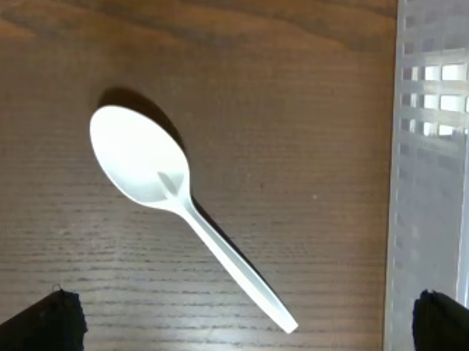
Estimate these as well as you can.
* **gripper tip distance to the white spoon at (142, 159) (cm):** 14.9
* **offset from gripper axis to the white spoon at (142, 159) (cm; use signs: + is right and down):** (-5.1, 3.2)
